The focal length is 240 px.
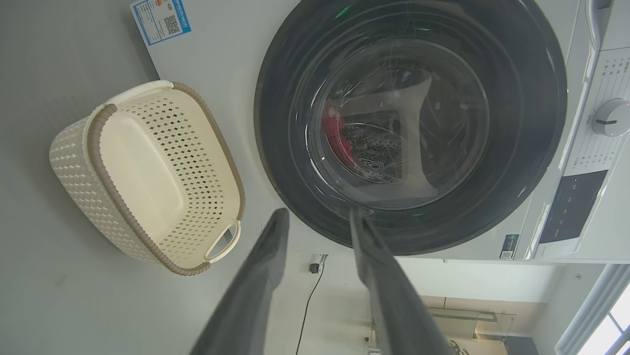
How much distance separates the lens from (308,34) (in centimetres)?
32.3

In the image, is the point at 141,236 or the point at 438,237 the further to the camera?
the point at 438,237

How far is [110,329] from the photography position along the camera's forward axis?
0.403 meters

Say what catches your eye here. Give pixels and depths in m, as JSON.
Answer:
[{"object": "door", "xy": [521, 147], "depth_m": 0.327}]

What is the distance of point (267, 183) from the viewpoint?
474 millimetres

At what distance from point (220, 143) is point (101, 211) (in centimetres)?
19.6

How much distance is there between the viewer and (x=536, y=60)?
0.283 meters

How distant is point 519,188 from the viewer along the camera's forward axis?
1.094ft

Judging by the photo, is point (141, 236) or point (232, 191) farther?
point (232, 191)

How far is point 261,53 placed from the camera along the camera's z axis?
14.10 inches

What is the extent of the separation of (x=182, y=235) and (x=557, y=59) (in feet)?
1.996

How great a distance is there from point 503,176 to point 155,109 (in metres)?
0.542

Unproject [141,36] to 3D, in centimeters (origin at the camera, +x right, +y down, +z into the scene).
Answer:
(-30.9, -27.0, 41.0)

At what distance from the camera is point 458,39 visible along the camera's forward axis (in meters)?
0.309

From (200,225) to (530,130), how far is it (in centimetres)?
54.8

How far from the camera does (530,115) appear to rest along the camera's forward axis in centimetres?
31.4

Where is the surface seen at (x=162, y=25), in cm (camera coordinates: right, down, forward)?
(-24.3, -25.9, 36.7)
